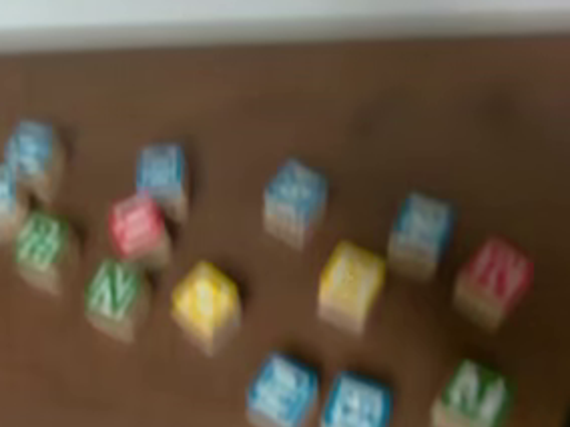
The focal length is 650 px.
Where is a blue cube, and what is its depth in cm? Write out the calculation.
Location: (286, 385)
Endpoints: (253, 383), (310, 412)
Size in pixels = √((310 − 253)² + (412 − 383)²) = 64 px
Actual size ≈ 3.4 cm
Depth = focal length × actual size / size in pixels = 650 × 3.4 / 64 = 34.5 cm
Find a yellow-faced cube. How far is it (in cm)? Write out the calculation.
Location: (354, 275)
Endpoints: (333, 322), (364, 250)
Size in pixels = √((364 − 333)² + (322 − 250)²) = 78 px
Actual size ≈ 4.9 cm
Depth = focal length × actual size / size in pixels = 650 × 4.9 / 78 = 40.8 cm
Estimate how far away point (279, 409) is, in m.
0.35
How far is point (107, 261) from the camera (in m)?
0.41
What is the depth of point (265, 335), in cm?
40.3
